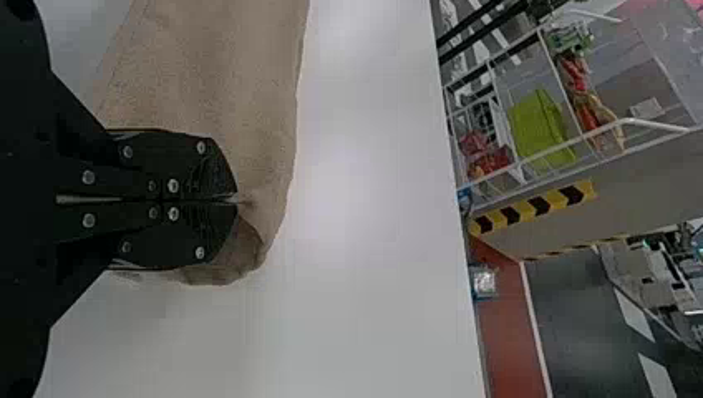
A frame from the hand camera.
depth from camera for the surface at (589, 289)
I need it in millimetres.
It's about 4465 millimetres away.

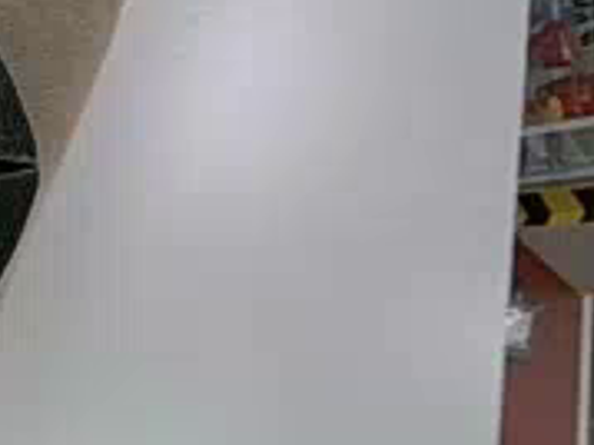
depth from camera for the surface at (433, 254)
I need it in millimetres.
It's about 496 millimetres away.

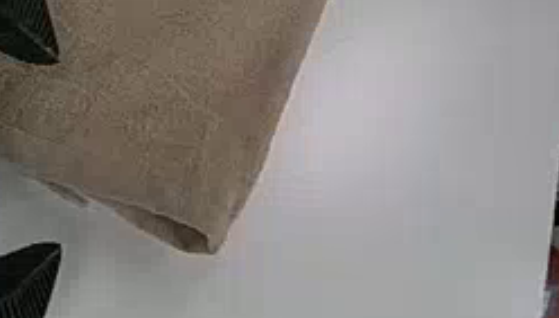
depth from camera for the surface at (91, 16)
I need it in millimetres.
It's about 234 millimetres away.

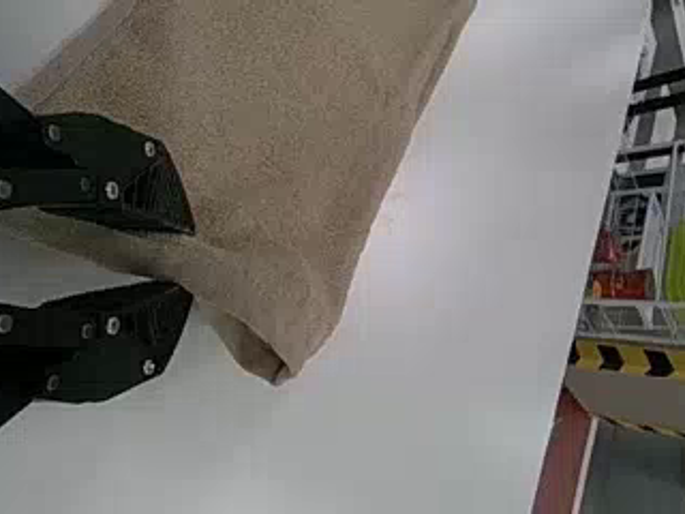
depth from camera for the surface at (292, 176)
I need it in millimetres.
It's about 289 millimetres away.

